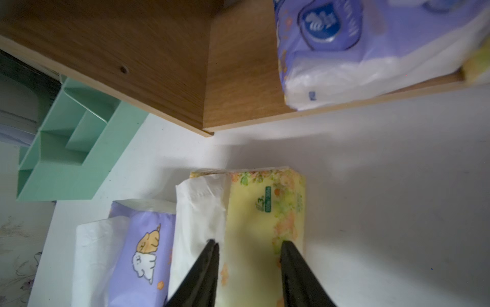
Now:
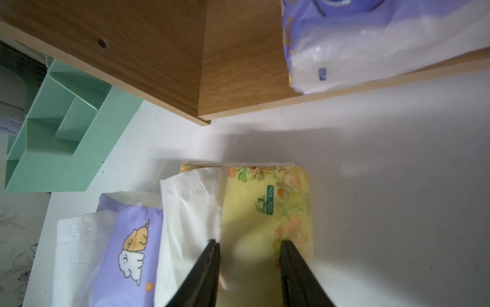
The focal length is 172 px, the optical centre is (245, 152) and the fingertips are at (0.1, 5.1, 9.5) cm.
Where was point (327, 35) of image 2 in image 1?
[314, 66]
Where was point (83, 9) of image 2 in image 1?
[109, 43]
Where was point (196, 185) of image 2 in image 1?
[203, 189]
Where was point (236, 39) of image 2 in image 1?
[237, 59]
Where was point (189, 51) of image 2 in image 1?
[195, 70]
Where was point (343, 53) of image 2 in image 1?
[328, 81]
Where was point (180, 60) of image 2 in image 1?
[187, 79]
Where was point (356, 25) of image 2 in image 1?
[337, 60]
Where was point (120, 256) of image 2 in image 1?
[134, 257]
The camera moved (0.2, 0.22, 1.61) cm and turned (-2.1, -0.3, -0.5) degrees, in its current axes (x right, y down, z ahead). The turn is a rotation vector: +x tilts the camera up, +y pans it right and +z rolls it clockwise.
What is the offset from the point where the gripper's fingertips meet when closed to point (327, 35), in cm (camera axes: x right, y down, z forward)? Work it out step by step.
In image 1: (314, 66)
Lens distortion: small
Without the rotation = (314, 66) rotated by (2.1, 0.3, 0.5) degrees = (317, 58)
Parallax in y = 58 - 35 = 23 px
Pixels from centre = 58 - 152 = -94 px
Depth = (focal length * move down - pixels from centre * move ahead) / parallax = (172 * 0.22 - (-94) * 1.61) / 23 = (37.84 - (-151.34)) / 23 = 189.18 / 23 = 8.2 cm
Right of the camera ~ 3.9 cm
Down from the camera ~ -5.2 cm
Offset = (right, down, depth) - fingertips = (3.9, -5.2, 8.2) - (0.1, 5.1, 9.5) = (3.8, -10.3, -1.3) cm
Is that point where the fingertips would close? no
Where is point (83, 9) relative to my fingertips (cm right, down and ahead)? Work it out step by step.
In image 1: (109, 43)
Lens distortion: small
Without the rotation = (109, 43) rotated by (2.1, 0.3, 0.5) degrees = (108, 33)
Parallax in x = 108 - 83 = 25 px
Pixels from centre = 108 - 245 = -137 px
Depth = (focal length * move right - pixels from centre * move ahead) / parallax = (172 * 0.2 - (-137) * 1.61) / 25 = (34.4 - (-220.57)) / 25 = 254.97 / 25 = 10.2 cm
Right of the camera ~ -9.6 cm
Down from the camera ~ -7.9 cm
Offset = (right, down, depth) - fingertips = (-9.6, -7.9, 10.2) - (0.1, 5.1, 9.5) = (-9.7, -13.0, 0.7) cm
Is that point where the fingertips would close? no
